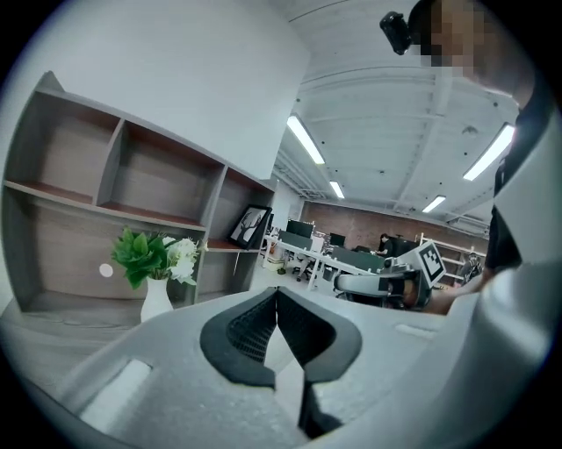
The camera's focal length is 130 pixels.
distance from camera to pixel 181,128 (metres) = 0.34
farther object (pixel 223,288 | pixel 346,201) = pixel 346,201
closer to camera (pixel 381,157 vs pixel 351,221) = pixel 381,157
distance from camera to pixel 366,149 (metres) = 2.08
